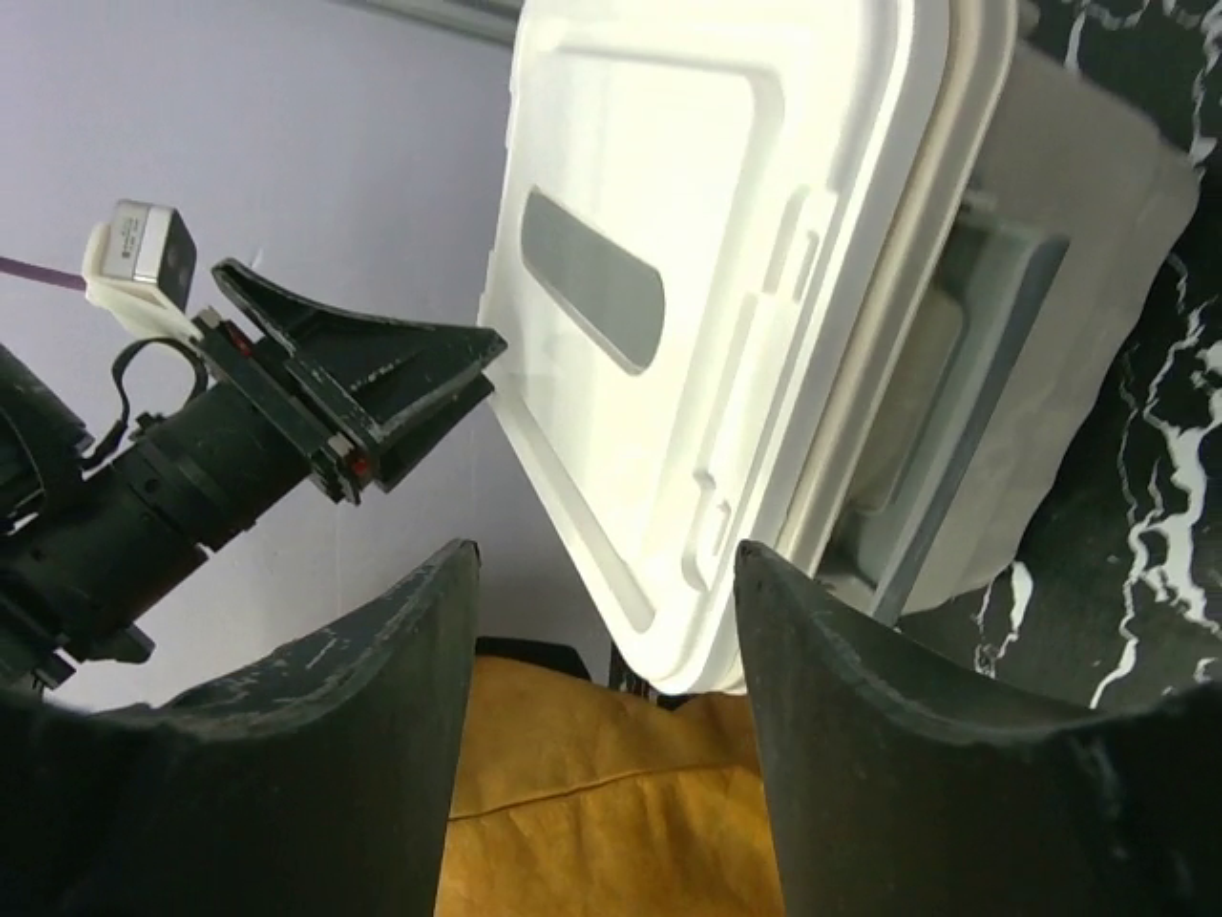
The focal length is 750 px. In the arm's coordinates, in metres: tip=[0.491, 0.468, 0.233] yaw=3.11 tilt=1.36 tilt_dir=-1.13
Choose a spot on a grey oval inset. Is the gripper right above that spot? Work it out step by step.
Grey oval inset: at (596, 277)
Going straight down, the gripper lands at: (1207, 574)
Offset right in the picture ~ -0.105 m
Offset up in the picture ~ 0.114 m
Picture right, in the arm's axes = (cos(yaw), sin(yaw)) = (cos(3.11), sin(3.11)) = (-1.000, 0.032)
Picture up, in the arm's axes = (-sin(yaw), cos(yaw)) = (-0.032, -1.000)
Move = offset right * picture right + offset up * picture up = -0.105 * (-1.000, 0.032) + 0.114 * (-0.032, -1.000) = (0.101, -0.117) m
Target = tip + move = (0.491, 0.468) + (0.101, -0.117) = (0.592, 0.351) m
Distance to move = sqrt(0.101**2 + (-0.117)**2) = 0.155 m
Lined up (within 0.02 m)? 0.155 >= 0.02, so no
